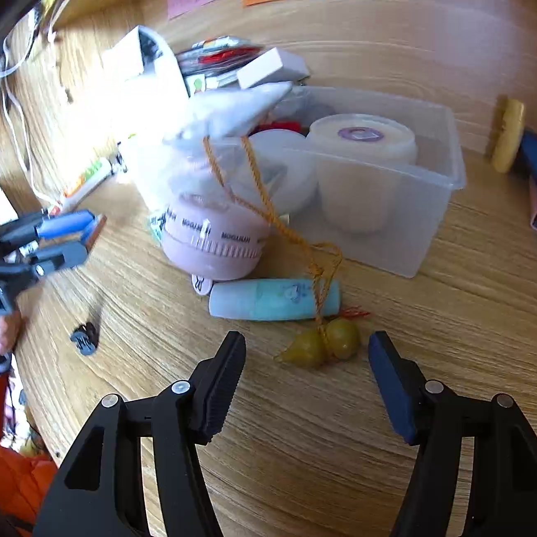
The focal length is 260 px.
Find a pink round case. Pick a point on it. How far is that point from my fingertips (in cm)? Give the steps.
Where the fingertips would meet: pixel (308, 345), depth ≈ 12.9 cm
Pink round case: pixel (215, 244), depth ≈ 11.8 cm
Forward = object depth − fingertip depth = 11.8 − 12.9 = -1.1 cm
Right of the fingertips ≈ -4.5 cm
Down from the fingertips ≈ -5.1 cm
Total distance = √(forward² + right² + down²) = √((-1.1)² + (-4.5)² + (-5.1)²) = 6.9 cm
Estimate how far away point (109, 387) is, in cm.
11.4
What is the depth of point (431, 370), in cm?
11.4
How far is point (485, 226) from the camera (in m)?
0.177
